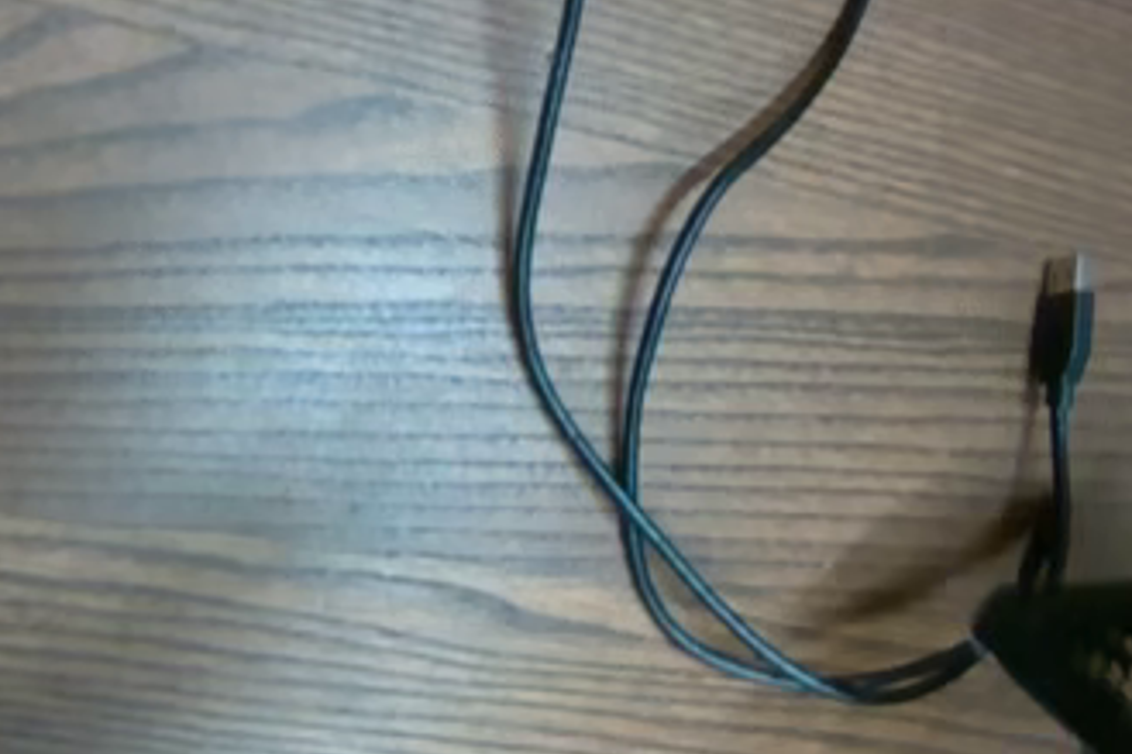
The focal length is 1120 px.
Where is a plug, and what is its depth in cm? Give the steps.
Position in the image: (1061, 352)
Edge pixels: (1061, 259), (1061, 407)
Size in pixels = 407 - 259 = 148 px
True size ~ 4.8 cm
Distance = focal length * true size / size in pixels = 1120 * 4.8 / 148 = 36.3 cm
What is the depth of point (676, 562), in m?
0.316
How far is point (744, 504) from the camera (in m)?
0.328
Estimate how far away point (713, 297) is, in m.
0.321
